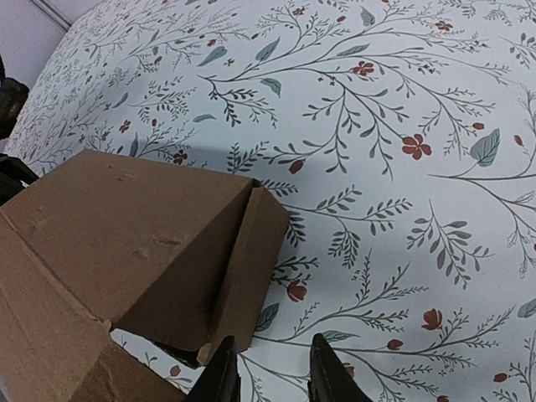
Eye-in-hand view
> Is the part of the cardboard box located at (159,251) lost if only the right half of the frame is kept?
yes
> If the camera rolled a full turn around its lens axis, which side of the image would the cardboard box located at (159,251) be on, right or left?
left
